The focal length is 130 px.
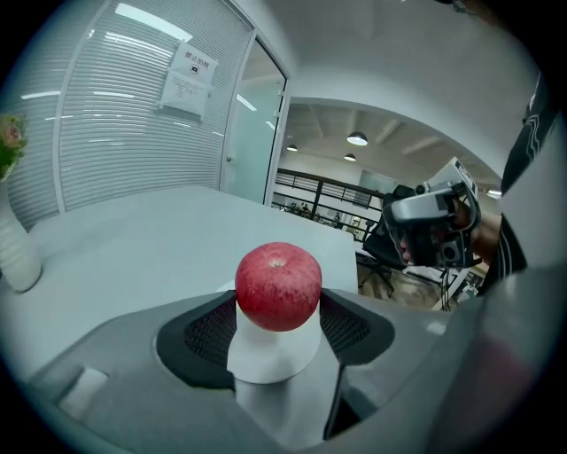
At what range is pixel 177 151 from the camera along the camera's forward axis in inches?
26.09

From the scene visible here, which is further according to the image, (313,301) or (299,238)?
(299,238)

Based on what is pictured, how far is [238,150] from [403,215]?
167.5cm

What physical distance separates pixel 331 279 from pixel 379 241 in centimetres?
145.1

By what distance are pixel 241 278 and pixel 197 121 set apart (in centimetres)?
111.2

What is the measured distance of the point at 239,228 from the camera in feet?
1.235

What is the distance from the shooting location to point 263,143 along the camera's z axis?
5.508ft

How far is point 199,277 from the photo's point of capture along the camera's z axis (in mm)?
188

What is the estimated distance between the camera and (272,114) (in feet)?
5.150

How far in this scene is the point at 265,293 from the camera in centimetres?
7.2

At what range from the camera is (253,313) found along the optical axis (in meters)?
0.075

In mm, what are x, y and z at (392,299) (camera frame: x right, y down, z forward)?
(1161, 786, 1075)

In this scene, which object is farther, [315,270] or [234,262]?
[234,262]

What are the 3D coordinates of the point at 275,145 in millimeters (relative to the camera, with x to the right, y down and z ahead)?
(-109, -1167, 1792)

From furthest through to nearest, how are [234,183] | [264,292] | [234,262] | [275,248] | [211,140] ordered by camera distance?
[234,183] > [211,140] > [234,262] > [275,248] > [264,292]

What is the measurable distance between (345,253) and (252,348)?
0.340 meters

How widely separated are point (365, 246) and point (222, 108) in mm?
1750

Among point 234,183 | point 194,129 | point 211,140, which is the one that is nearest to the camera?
point 194,129

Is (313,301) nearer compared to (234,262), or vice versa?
(313,301)

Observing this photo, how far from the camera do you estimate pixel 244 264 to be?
3.44 inches

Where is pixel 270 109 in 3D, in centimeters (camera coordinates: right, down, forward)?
(-16.4, -160.4, 150.5)

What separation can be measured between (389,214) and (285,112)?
224.3 cm

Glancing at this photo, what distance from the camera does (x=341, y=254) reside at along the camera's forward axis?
36.0cm
